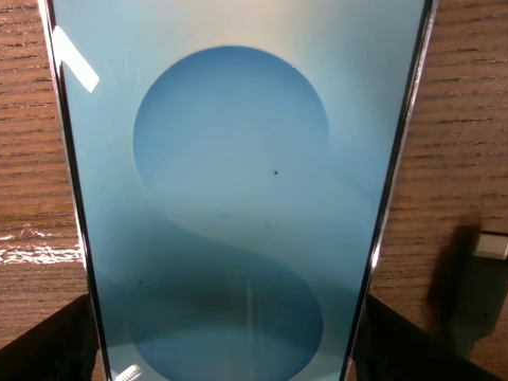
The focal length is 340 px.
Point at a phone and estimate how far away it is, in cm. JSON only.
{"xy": [235, 100], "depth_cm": 7.3}
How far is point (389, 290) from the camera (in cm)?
9.6
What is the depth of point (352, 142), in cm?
7.7
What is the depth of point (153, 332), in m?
0.095
